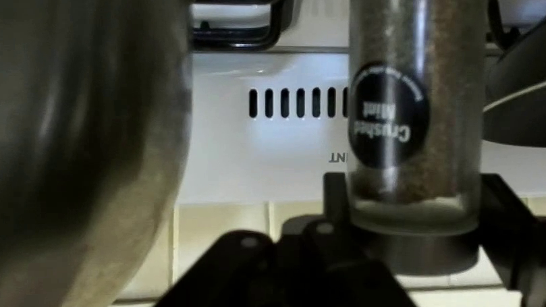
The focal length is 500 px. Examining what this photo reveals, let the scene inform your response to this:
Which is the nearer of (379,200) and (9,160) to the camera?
(9,160)

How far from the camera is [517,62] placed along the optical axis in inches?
7.49

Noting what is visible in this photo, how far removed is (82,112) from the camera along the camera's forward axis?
0.12 meters

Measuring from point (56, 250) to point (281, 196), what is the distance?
9.67 inches

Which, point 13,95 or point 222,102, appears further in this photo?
point 222,102

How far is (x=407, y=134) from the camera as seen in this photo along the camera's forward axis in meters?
0.13

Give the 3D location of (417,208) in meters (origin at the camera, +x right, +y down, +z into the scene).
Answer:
(0.040, 0.015, 0.133)

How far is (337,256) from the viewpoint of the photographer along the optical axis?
0.11 m

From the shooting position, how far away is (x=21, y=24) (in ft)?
0.35

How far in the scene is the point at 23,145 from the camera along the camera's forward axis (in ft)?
0.36

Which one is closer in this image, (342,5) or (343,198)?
(343,198)

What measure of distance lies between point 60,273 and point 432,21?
4.35 inches

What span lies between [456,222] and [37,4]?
114mm

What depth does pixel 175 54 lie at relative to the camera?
0.15 metres

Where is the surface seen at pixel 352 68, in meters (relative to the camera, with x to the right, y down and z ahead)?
(0.023, -0.025, 0.143)

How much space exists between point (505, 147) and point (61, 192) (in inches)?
13.44

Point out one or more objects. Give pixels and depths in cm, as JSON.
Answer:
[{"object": "stovetop", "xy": [326, 1], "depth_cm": 26.9}, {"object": "lid", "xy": [423, 254], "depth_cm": 13.3}, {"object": "kettle", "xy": [33, 102], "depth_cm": 10.9}]

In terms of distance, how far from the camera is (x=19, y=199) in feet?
0.36
